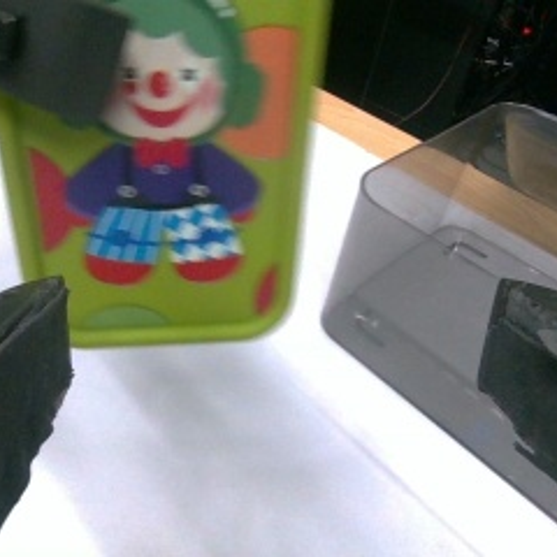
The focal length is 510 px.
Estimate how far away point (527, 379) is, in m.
0.077
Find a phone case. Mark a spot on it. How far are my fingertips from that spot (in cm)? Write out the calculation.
Where the fingertips would meet: pixel (263, 316), depth ≈ 11.2 cm
Phone case: pixel (154, 193), depth ≈ 12.5 cm
Ahead = object depth - fingertip depth = 12.5 - 11.2 = 1.3 cm
Right of the fingertips ≈ -2.6 cm
Down from the fingertips ≈ -3.0 cm
Straight-line distance = √(ahead² + right² + down²) = √(1.3² + (-2.6)² + (-3.0)²) = 4.2 cm
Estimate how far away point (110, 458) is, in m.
0.238
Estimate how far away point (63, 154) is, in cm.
11.8
